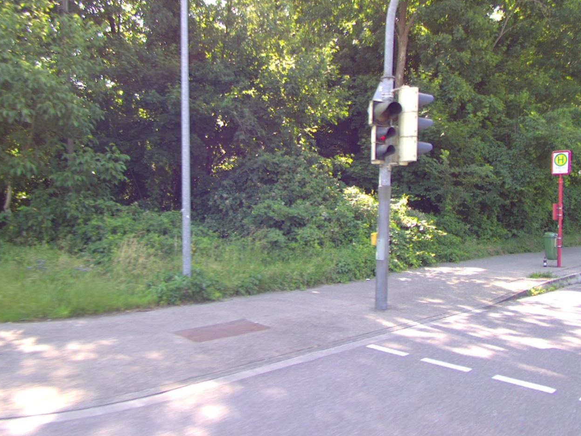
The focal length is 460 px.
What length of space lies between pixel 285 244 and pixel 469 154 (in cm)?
989

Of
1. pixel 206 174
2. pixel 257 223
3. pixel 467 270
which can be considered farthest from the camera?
pixel 206 174

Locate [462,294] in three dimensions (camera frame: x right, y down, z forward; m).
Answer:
(3.21, 1.38, 9.15)

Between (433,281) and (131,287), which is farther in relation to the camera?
(433,281)

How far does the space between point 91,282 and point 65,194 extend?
6.38 metres

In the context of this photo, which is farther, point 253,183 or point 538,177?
point 538,177

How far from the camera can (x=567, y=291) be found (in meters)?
9.90

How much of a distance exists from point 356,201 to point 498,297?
5290 millimetres

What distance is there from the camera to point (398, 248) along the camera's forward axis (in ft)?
41.4

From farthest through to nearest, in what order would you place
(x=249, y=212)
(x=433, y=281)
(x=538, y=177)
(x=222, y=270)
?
1. (x=538, y=177)
2. (x=249, y=212)
3. (x=433, y=281)
4. (x=222, y=270)

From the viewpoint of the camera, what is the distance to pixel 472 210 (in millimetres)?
18563

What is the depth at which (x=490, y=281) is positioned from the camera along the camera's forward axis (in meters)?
10.2

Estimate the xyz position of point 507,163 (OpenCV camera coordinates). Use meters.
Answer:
(8.28, -2.05, 18.78)

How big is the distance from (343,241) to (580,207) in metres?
18.4

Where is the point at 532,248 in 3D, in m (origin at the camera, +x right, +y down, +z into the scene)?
(9.02, 1.08, 18.45)

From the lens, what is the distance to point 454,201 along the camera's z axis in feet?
54.1

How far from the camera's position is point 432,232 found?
1373 centimetres

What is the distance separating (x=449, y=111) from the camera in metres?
18.4

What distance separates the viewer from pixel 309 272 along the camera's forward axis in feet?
33.1

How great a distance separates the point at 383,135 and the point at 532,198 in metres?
16.8

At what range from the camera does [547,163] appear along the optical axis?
19965mm

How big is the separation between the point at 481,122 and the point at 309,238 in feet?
44.0

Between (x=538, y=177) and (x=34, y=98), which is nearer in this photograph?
(x=34, y=98)
